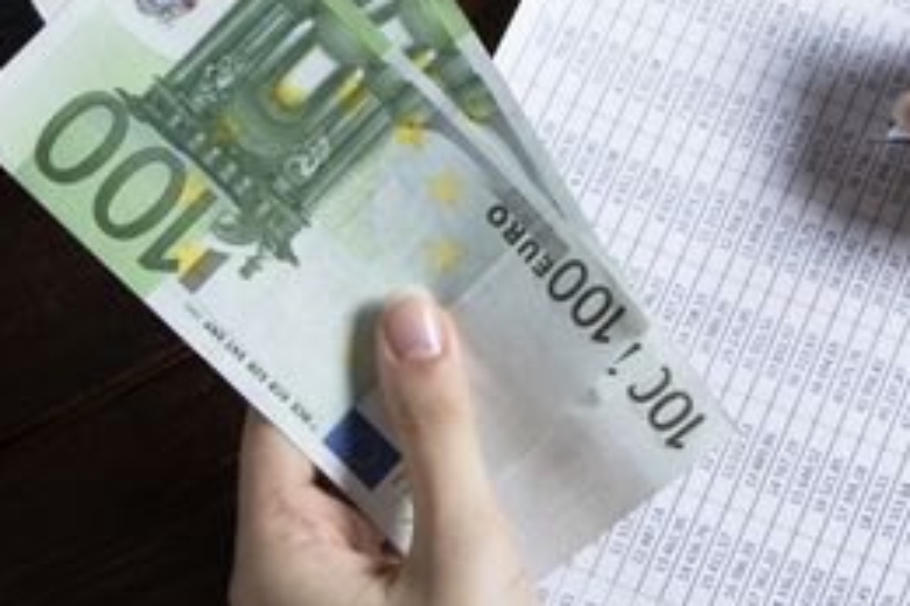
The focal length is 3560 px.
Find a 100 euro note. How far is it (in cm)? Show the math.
Pixel: (323, 218)
Edge pixels: (71, 8), (645, 492)
Size in pixels = √((645 - 71)² + (492 - 8)²) = 751 px
Actual size ≈ 16.1 cm
Depth = focal length × actual size / size in pixels = 3560 × 16.1 / 751 = 76.3 cm
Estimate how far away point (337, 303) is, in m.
0.76
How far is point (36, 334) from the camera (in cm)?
82.3
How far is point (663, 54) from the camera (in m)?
0.84
